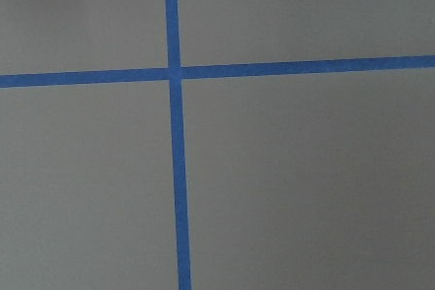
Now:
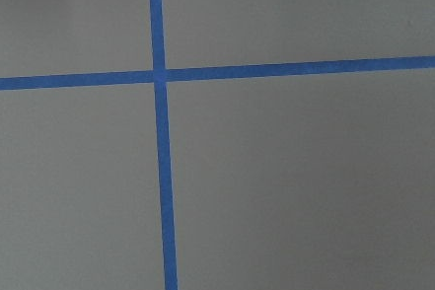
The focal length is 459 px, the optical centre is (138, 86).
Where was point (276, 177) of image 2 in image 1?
[292, 176]
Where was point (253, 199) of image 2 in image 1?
[268, 199]
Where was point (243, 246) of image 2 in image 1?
[258, 246]
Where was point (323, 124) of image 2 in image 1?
[340, 124]
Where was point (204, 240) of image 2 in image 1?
[219, 239]
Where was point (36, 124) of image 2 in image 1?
[49, 121]
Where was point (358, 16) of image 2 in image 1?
[378, 13]
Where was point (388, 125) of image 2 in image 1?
[407, 125]
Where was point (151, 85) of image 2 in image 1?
[166, 82]
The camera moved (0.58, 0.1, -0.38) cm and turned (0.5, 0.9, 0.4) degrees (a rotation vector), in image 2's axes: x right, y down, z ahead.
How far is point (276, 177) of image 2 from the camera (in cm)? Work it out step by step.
In image 1: (292, 176)
Lens distortion: small
Corrected for the turn = (292, 176) rotated by (-0.5, -0.9, -0.4) degrees = (285, 179)
Parallax in x = 285 - 276 = 9 px, too small to triangulate
Depth: about 36.6 cm
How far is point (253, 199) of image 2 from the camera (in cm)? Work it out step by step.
In image 1: (268, 199)
Lens distortion: small
Corrected for the turn = (268, 199) rotated by (-0.5, -0.9, -0.4) degrees = (261, 202)
Parallax in x = 261 - 253 = 8 px, too small to triangulate
Depth: about 36.5 cm
